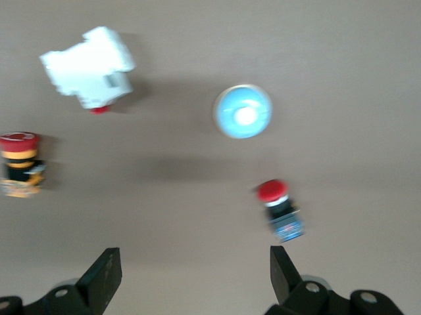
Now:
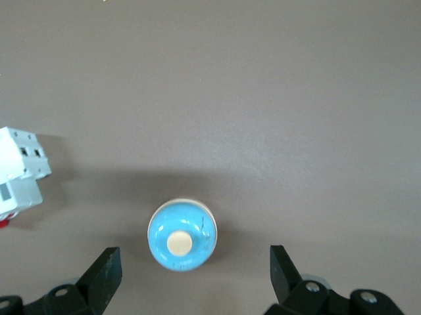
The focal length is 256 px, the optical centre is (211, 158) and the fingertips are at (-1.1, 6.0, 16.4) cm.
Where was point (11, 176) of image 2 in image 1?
[115, 69]
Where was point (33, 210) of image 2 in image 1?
[125, 98]
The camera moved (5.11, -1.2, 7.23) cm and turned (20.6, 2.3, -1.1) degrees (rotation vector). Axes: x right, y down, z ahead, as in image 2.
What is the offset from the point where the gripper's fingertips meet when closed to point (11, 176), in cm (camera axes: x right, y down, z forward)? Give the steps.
Same point in image 1: (115, 69)
Lens distortion: small
Corrected for the turn = (115, 69) rotated by (-20.6, -2.3, 1.1) degrees = (110, 162)
Parallax in x = 110 - 11 = 99 px
Pixels from centre = 110 - 211 = -101 px
Depth = (focal length * move right - pixels from centre * move ahead) / parallax = (256 * 5.11 - (-101) * 7.23) / 99 = (1308.16 - (-730.23)) / 99 = 2038.39 / 99 = 20.6 cm
Right of the camera: about -16.4 cm
Down from the camera: about 1.5 cm
Offset = (right, down, depth) - fingertips = (-16.4, 1.5, 20.6) - (-1.1, 6.0, 16.4) = (-15.3, -4.5, 4.2) cm
Would the fingertips close on that exact spot? no
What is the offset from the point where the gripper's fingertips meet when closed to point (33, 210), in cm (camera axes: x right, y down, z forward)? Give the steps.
Same point in image 1: (125, 98)
Lens distortion: small
Corrected for the turn = (125, 98) rotated by (-20.6, -2.3, 1.1) degrees = (115, 189)
Parallax in x = 115 - 33 = 82 px
Pixels from centre = 115 - 211 = -96 px
Depth = (focal length * move right - pixels from centre * move ahead) / parallax = (256 * 5.11 - (-96) * 7.23) / 82 = (1308.16 - (-694.08)) / 82 = 2002.24 / 82 = 24.4 cm
Right of the camera: about -17.3 cm
Down from the camera: about 5.1 cm
Offset = (right, down, depth) - fingertips = (-17.3, 5.1, 24.4) - (-1.1, 6.0, 16.4) = (-16.2, -0.9, 8.0) cm
Would the fingertips close on that exact spot? no
